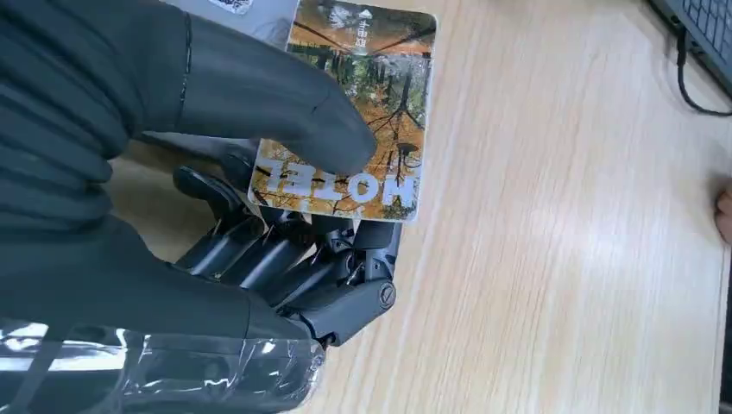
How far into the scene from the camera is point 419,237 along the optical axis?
221 millimetres

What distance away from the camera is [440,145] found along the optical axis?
9.21 inches

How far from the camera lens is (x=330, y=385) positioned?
0.188m
